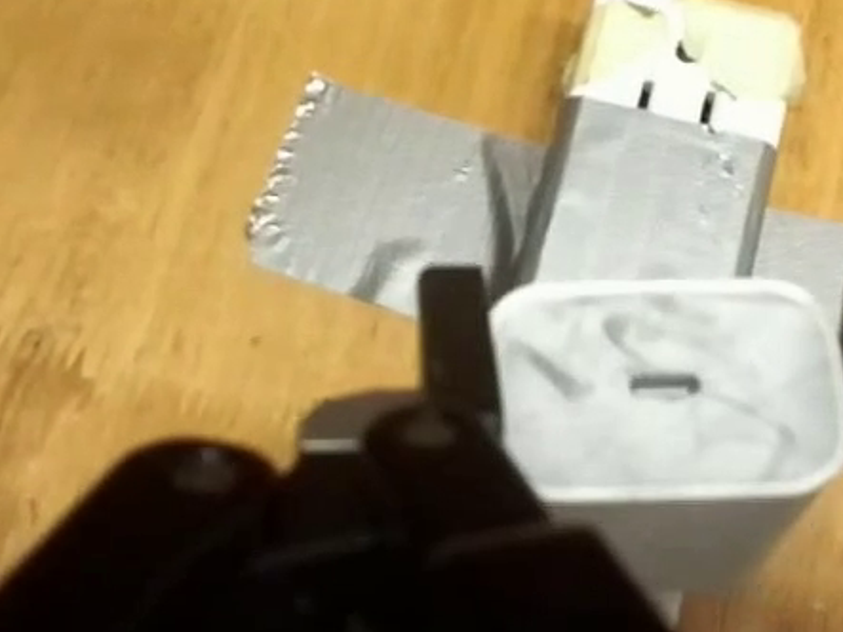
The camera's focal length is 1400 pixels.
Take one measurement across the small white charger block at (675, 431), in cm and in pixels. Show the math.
Actual span ≈ 4.1 cm
Endpoints: (661, 281), (690, 592)
Apparent span = √((690 - 661)² + (592 - 281)²) = 312 px
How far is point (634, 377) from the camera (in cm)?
16.3
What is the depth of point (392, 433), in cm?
12.4
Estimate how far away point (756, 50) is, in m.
0.286
